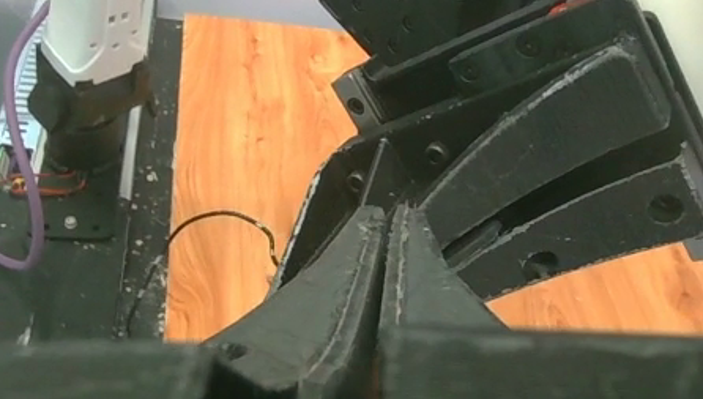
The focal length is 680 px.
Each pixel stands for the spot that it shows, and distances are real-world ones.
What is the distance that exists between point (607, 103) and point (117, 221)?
0.570 meters

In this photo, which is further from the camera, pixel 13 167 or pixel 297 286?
pixel 13 167

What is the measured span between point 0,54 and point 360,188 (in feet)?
2.255

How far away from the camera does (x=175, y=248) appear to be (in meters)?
0.644

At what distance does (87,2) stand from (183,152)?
0.812 feet

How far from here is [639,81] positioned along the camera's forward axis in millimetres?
139

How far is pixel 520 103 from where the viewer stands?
5.92 inches

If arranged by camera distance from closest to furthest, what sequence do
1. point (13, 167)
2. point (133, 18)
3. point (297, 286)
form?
point (297, 286), point (133, 18), point (13, 167)

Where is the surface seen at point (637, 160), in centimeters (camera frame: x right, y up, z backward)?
(6.6, 0.9, -15.1)

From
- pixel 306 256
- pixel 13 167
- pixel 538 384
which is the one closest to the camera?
pixel 538 384

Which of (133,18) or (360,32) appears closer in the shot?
(360,32)

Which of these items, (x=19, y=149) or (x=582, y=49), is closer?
(x=582, y=49)

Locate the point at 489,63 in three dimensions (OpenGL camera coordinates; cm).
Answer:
(3.5, 3.4, -16.5)

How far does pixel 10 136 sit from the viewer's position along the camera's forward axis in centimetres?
67.8

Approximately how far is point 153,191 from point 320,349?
63.6 cm

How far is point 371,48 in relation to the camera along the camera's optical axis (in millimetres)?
278

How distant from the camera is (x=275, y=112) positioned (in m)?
0.787

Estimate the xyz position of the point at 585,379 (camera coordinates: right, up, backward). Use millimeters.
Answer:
(11, -9, -32)

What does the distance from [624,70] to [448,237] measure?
0.054m

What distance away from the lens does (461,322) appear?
0.084 metres

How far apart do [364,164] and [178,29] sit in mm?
739

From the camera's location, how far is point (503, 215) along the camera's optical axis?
15.9cm

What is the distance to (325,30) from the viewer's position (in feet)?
2.982
